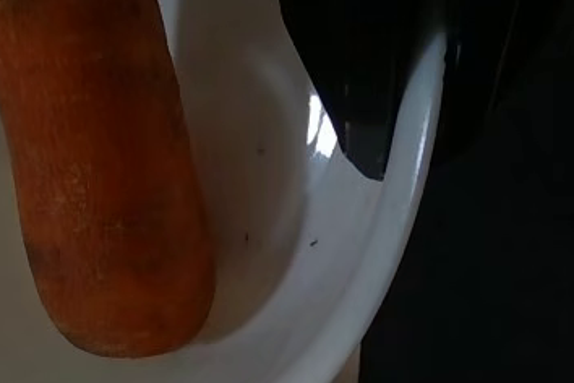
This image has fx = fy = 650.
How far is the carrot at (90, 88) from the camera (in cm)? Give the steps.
True size ≈ 2.9 cm
Opposite edges: (0, 113), (174, 66)
Size in pixels = √((174 - 0)² + (113 - 66)²) = 180 px
Distance = focal length × true size / size in pixels = 650 × 2.9 / 180 = 10.5 cm
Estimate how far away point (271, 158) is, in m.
0.130
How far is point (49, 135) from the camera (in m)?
0.101
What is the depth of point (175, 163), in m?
0.111
